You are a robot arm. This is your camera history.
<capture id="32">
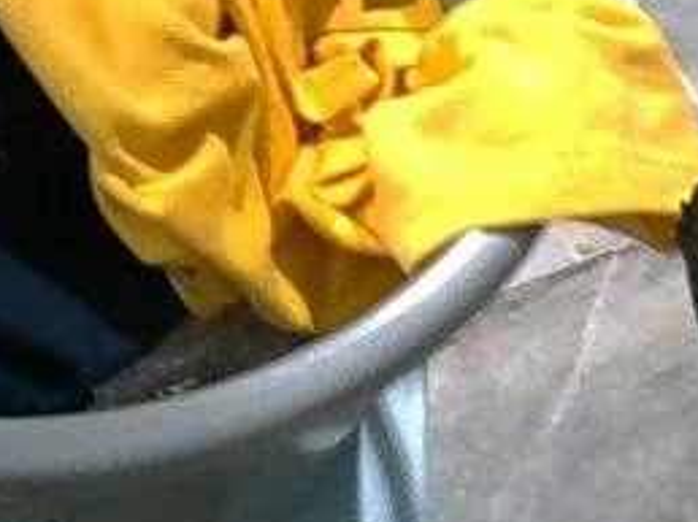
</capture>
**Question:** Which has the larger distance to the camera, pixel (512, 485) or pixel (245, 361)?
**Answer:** pixel (512, 485)

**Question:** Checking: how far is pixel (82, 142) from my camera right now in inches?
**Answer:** 11

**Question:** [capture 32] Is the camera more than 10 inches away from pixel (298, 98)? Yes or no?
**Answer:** yes

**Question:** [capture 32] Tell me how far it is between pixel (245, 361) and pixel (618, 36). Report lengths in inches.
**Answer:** 6

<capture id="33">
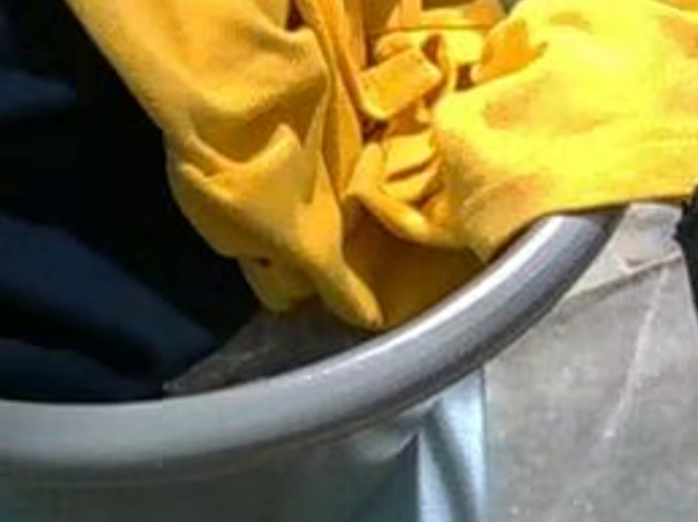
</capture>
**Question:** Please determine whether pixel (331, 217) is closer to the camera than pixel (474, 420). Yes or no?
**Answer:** yes

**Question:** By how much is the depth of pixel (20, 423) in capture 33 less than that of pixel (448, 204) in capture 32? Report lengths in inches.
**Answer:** 2

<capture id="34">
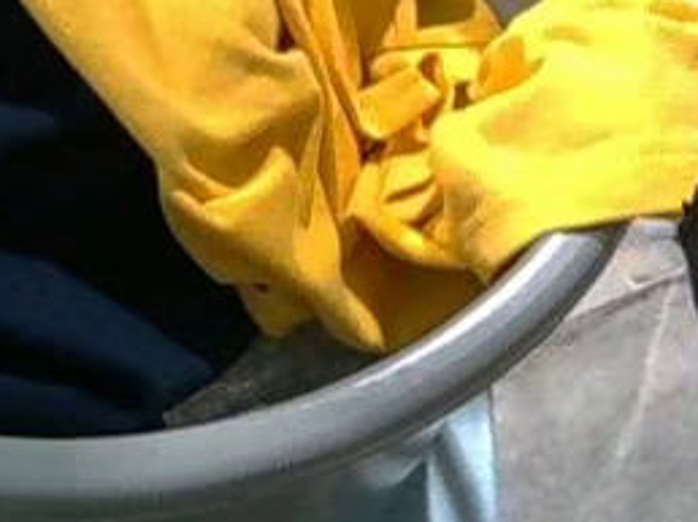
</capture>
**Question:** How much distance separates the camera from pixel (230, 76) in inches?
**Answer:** 11

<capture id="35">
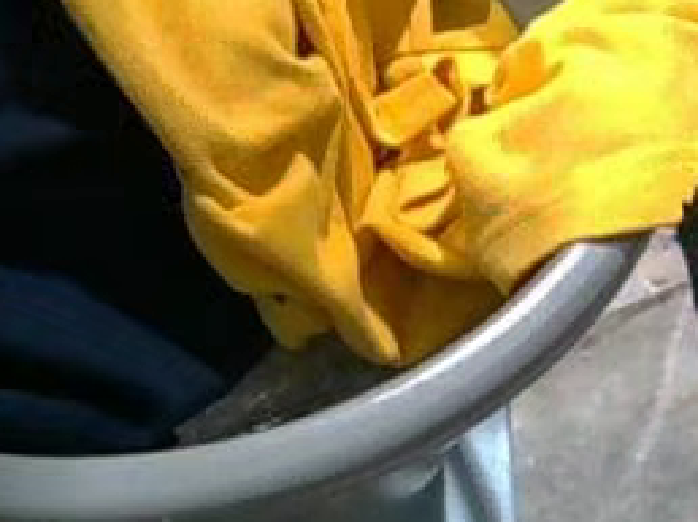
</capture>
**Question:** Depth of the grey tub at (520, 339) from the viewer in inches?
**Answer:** 10

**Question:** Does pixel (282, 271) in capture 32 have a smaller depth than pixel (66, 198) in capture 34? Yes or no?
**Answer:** no

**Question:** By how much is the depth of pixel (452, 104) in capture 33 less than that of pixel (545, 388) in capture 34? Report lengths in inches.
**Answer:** 22

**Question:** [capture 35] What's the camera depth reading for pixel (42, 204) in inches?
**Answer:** 10

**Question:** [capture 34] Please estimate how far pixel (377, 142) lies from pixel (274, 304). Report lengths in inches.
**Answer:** 3

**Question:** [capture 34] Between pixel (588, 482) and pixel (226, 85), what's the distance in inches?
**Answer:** 25

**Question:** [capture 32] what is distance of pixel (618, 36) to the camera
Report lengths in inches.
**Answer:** 12

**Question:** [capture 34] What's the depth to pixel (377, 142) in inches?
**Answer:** 15

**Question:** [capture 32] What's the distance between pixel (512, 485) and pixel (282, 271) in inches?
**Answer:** 22

